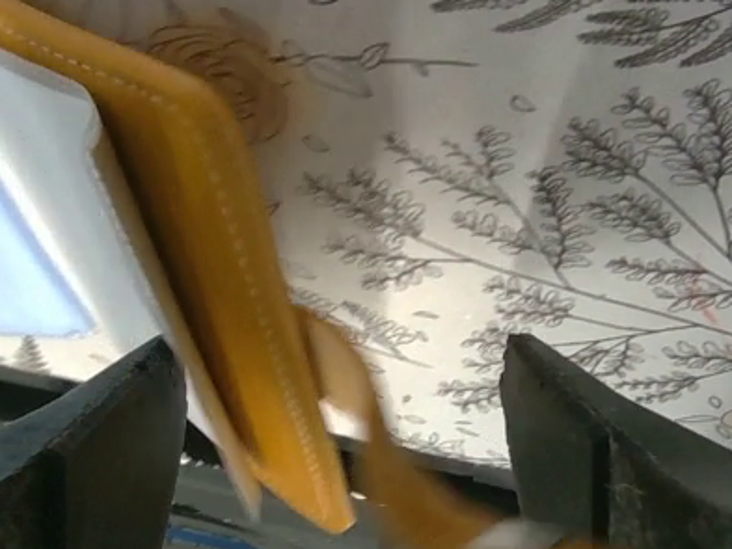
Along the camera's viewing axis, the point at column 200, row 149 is 5 in out.
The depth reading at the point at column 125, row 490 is 4 in.
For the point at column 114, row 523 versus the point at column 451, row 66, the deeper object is the point at column 451, row 66.
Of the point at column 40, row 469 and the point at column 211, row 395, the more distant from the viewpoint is the point at column 211, row 395.
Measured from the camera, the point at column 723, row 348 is 7 in away.
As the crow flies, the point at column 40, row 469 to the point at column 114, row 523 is 1 in.
